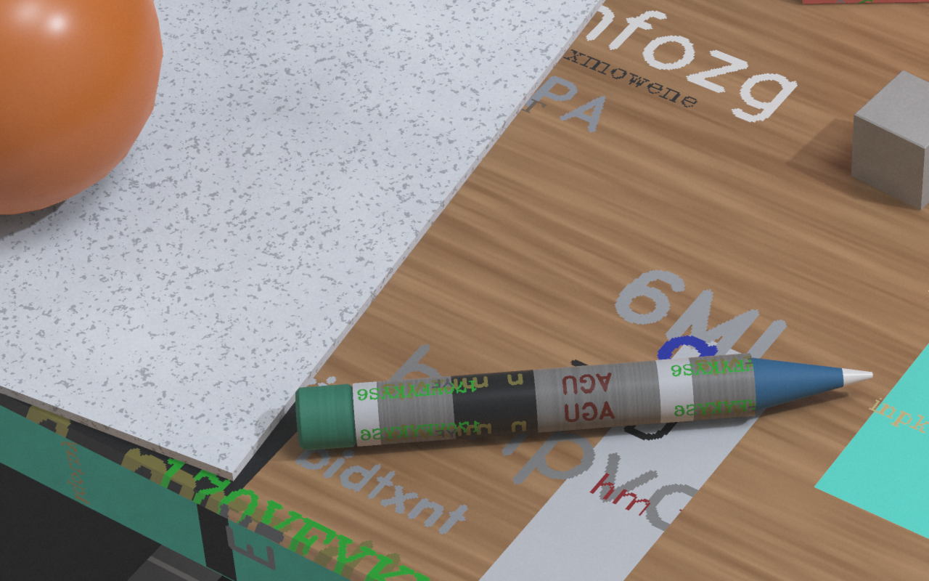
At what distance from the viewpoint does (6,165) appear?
81.6cm

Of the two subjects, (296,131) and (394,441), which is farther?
(296,131)

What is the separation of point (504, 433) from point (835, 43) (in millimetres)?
170

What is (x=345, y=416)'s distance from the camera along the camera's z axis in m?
0.79

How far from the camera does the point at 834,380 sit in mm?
792

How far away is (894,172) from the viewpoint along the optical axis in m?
0.84

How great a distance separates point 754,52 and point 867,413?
0.446 feet

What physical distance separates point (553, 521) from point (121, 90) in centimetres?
15.5

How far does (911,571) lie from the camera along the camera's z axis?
0.76 m

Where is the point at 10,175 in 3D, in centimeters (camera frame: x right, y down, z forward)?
(-11.2, -2.8, 81.8)

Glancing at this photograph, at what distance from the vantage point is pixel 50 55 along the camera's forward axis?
31.76 inches

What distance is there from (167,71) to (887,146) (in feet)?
0.65

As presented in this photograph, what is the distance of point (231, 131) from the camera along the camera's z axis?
2.876 feet

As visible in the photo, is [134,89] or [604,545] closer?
[604,545]

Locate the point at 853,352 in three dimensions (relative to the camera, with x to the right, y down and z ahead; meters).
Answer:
(0.095, 0.015, 0.812)

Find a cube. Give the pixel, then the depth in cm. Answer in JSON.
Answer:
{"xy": [895, 140], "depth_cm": 83.7}

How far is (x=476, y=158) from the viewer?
86.4cm
